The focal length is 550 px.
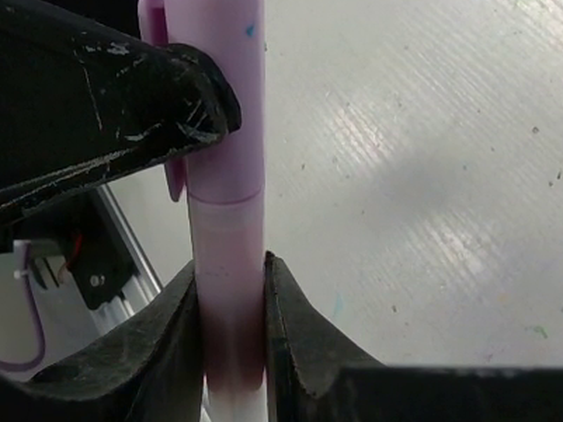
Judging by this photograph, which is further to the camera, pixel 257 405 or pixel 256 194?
pixel 257 405

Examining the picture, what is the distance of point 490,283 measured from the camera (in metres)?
0.301

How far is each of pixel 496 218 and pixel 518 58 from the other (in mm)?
84

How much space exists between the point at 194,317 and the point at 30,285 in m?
0.518

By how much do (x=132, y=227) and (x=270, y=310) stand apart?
391mm

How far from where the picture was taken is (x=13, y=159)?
0.083 m

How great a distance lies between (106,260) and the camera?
1.575 feet

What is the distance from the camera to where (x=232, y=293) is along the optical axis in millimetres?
115

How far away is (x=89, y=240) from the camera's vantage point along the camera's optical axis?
495 millimetres

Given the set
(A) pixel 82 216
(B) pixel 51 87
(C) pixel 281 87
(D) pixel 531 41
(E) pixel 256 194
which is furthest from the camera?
(A) pixel 82 216

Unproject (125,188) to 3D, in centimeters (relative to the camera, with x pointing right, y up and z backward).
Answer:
(-13.8, 2.0, -48.3)

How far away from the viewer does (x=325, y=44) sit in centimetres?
35.9

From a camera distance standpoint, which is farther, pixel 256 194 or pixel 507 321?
pixel 507 321

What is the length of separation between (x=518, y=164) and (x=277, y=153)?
0.156 metres

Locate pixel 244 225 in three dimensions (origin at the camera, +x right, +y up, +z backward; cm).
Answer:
(-0.7, -0.3, -10.7)

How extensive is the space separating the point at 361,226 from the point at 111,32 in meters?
0.282

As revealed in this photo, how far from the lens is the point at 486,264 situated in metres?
0.302

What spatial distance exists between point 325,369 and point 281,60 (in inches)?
12.95

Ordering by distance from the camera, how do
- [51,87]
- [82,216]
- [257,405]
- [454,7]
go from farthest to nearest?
[82,216], [454,7], [257,405], [51,87]

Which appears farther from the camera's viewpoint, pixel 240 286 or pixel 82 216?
pixel 82 216

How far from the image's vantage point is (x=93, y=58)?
0.243ft

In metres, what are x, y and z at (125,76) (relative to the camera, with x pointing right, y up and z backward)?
(-0.022, 0.019, -0.076)

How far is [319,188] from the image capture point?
1.191ft
